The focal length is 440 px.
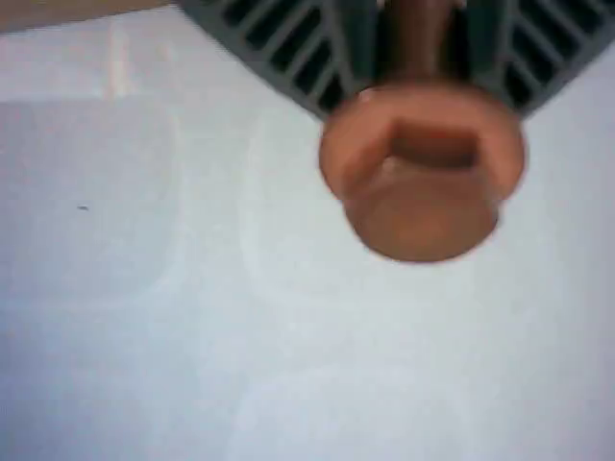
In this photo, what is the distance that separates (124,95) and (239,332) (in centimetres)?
14.0

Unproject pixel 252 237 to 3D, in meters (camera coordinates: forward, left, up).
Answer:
(0.231, 0.024, -0.007)

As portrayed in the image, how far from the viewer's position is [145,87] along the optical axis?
0.670 feet

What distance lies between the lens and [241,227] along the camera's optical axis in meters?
0.23

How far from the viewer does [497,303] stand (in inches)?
9.58

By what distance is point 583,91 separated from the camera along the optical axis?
0.20 m

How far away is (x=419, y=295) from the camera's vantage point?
24.3 cm

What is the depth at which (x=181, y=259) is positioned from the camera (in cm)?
23.6

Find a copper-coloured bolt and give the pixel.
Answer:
[422,173]

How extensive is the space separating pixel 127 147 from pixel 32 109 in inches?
1.82

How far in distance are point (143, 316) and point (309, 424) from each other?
0.12m

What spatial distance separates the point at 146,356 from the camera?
0.852 ft

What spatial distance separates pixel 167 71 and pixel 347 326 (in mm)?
163

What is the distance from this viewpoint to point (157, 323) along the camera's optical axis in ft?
0.82

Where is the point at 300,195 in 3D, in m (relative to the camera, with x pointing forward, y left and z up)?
(0.222, -0.002, 0.015)
